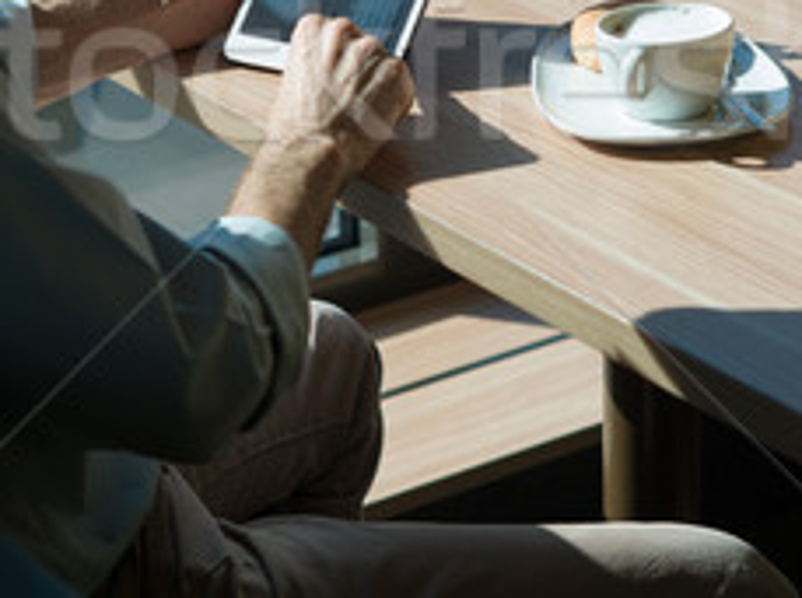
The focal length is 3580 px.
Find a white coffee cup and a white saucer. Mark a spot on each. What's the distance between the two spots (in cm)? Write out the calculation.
White coffee cup: pixel (667, 57), depth: about 223.9 cm
White saucer: pixel (618, 124), depth: about 225.9 cm
Difference across the image: about 5.1 cm
Depth difference = 225.9 - 223.9 = 2.0 cm
Straight-line distance = sqrt(difference across the image^2 + depth difference^2) = sqrt(5.1^2 + 2.0^2) = 5.5 cm
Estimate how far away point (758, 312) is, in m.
2.040
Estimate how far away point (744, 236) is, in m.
2.126
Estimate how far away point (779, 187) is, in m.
2.187
